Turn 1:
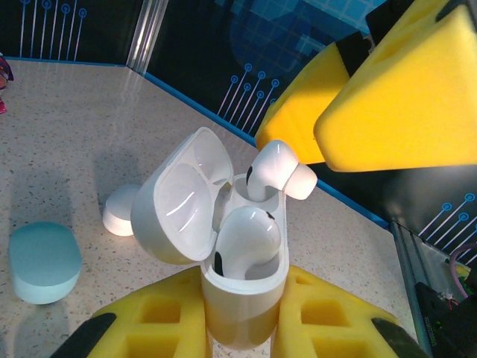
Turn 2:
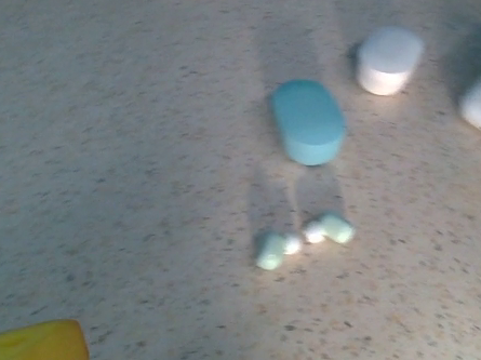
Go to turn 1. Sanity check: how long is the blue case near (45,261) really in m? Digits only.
0.059
